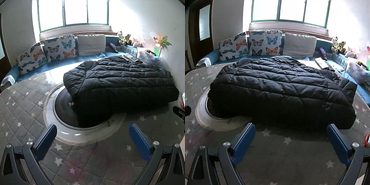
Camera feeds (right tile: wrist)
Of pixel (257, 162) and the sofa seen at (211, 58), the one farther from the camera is the sofa seen at (211, 58).
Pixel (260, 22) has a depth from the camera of 169.0 cm.
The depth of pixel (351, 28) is 102.1 cm.
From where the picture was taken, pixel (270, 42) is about 138.9 cm away.
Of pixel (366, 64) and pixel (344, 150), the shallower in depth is pixel (344, 150).
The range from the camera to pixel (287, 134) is 20.9 cm.
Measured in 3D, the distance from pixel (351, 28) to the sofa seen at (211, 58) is 228.4 cm.
